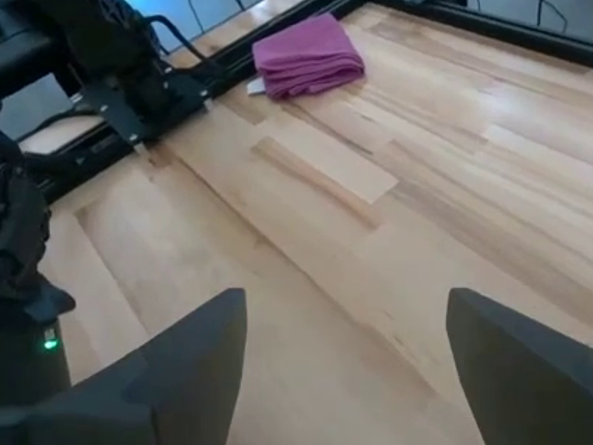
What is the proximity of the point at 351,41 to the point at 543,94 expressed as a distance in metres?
0.279

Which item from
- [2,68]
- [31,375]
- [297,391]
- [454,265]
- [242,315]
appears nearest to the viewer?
[242,315]

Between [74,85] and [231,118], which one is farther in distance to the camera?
[74,85]

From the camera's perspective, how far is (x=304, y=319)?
39.9 cm

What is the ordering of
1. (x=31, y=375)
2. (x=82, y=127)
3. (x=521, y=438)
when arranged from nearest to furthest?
(x=521, y=438), (x=31, y=375), (x=82, y=127)

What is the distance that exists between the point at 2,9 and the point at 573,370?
104.4 centimetres

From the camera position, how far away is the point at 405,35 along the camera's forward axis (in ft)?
2.128

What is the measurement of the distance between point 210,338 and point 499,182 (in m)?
0.421

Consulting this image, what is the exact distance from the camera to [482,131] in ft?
1.612

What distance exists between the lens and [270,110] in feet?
1.996

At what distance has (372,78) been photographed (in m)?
0.600

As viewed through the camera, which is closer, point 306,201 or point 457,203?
point 457,203

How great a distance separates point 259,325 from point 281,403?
0.071 meters

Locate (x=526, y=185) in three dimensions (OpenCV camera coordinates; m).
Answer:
(0.212, -0.034, 0.432)

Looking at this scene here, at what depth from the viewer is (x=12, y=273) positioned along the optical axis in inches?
7.70

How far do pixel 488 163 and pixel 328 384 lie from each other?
26.4cm

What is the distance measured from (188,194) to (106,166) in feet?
0.488

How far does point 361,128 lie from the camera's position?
54.2 cm

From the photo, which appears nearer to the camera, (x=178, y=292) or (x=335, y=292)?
(x=335, y=292)

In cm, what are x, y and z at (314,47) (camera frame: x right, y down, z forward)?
(2.4, -22.7, 61.4)

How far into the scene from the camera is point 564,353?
2.80 inches

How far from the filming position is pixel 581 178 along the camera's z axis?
421 mm

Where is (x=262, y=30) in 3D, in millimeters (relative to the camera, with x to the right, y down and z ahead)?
(-52, -292, 721)
